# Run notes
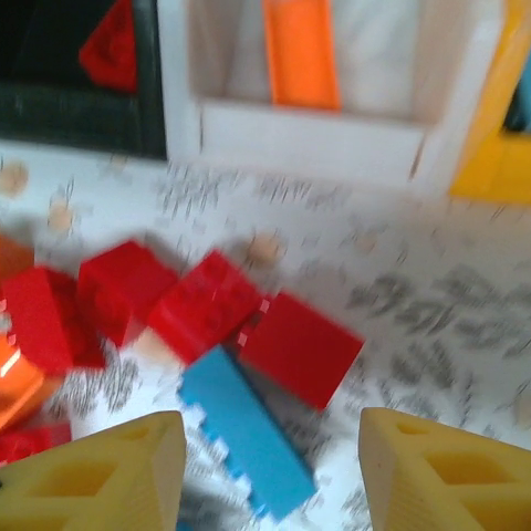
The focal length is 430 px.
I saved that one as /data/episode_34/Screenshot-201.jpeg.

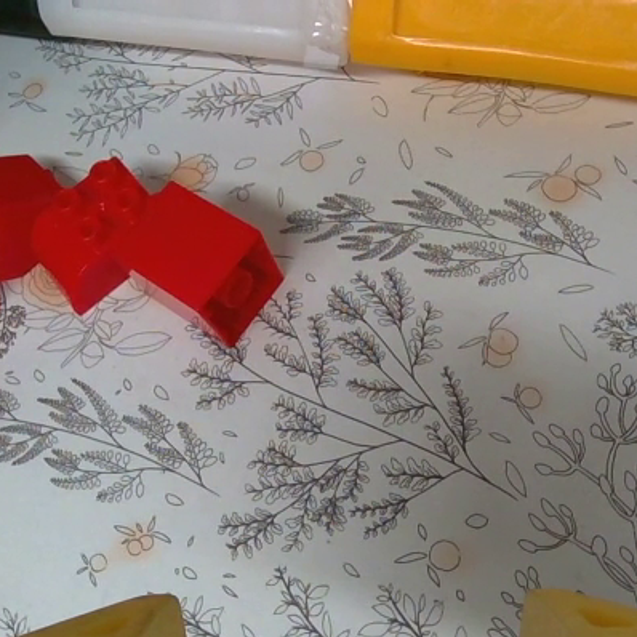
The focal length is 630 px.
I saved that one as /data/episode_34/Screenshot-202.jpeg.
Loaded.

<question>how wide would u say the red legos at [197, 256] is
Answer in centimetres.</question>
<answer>The real-world width of the red legos at [197, 256] is close to 3.1 cm.</answer>
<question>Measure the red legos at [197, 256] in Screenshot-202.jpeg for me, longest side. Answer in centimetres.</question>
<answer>The physical length of the red legos at [197, 256] in Screenshot-202.jpeg comes to roughly 4.9 cm.</answer>
